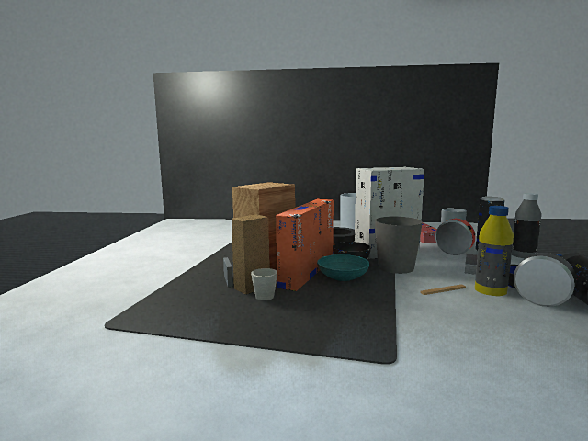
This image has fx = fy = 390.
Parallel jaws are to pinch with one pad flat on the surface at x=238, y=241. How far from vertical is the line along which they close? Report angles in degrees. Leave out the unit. 90
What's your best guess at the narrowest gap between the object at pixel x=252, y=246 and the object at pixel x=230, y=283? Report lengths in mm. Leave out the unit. 12
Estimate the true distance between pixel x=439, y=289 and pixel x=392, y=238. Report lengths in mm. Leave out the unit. 133
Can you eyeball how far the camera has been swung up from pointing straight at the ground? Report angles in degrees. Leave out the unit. 78
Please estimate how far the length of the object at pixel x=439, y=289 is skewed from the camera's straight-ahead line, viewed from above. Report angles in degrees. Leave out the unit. 70
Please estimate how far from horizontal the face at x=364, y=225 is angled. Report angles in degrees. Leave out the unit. 90
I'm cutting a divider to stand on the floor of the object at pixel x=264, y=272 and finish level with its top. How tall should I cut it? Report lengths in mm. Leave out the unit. 38
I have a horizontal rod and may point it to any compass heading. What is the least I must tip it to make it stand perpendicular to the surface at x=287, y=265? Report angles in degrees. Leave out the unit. 0
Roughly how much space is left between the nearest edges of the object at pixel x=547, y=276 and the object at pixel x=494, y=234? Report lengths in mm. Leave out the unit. 11
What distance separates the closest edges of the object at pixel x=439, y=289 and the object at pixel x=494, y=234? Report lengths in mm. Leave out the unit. 16
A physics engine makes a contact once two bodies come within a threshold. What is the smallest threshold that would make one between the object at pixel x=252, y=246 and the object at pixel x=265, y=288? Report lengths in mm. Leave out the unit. 8
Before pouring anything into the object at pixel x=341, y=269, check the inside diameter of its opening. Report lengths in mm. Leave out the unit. 96
